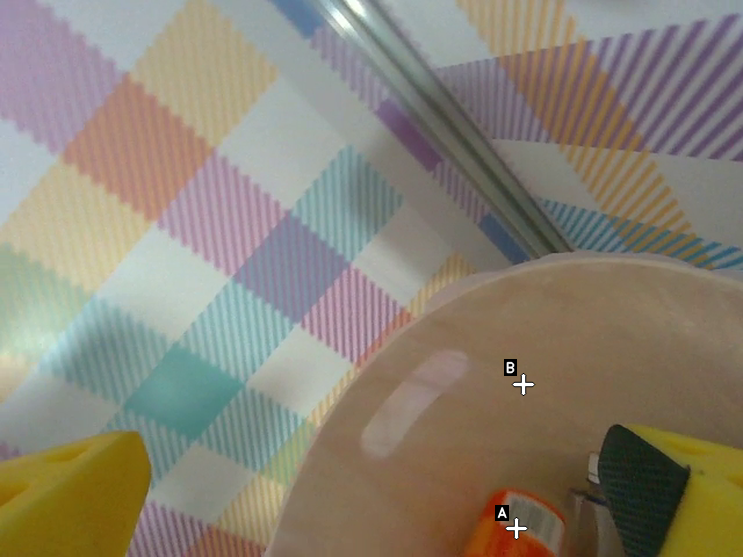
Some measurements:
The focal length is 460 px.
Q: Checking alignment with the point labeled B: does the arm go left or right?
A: right
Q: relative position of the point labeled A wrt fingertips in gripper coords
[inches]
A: right 3.5 inches / down 7.1 inches / forward 4.3 inches
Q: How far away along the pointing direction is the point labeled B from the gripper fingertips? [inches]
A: 6.2 inches
